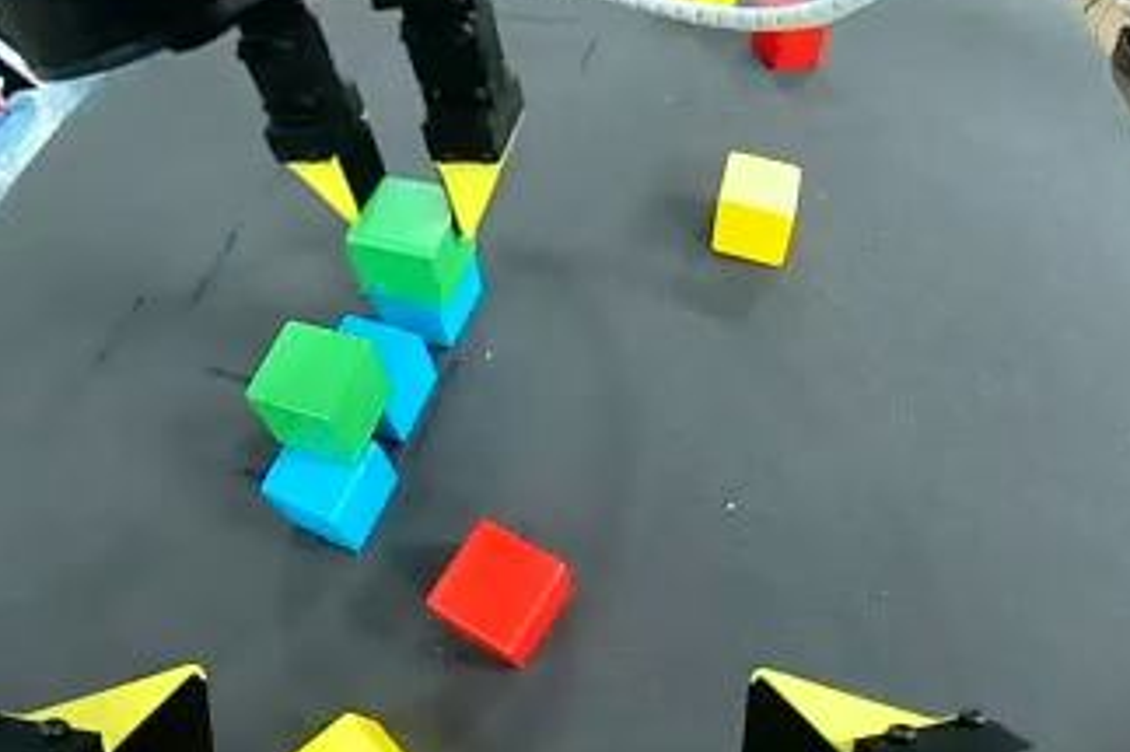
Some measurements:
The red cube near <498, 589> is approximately 1.3 in in width.
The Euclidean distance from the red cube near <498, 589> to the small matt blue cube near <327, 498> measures 2.4 in.
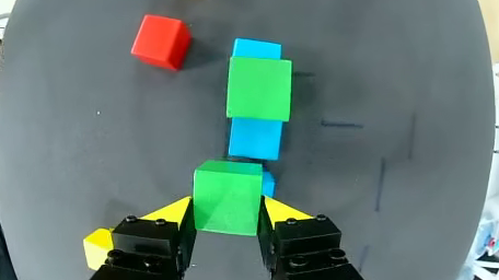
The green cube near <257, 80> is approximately 1.2 in in width.
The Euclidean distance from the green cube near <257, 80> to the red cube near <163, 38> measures 3.0 in.
